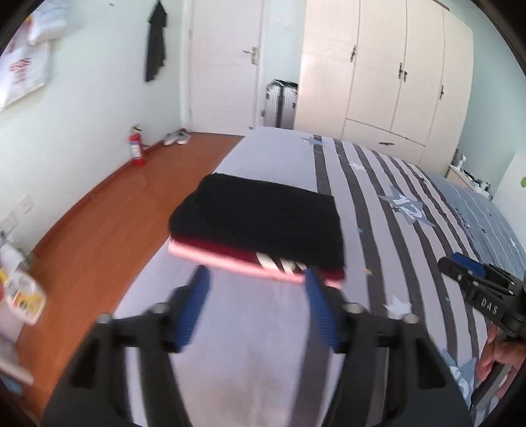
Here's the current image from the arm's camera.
**Give me the longest visible dimension of the black folded garment.**
283 millimetres

**For the black folded garment and the bed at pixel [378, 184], whose distance to the camera is larger?**
The bed

**How long would a straight line from the bed to the black folded garment at pixel [260, 220] be?**
483 millimetres

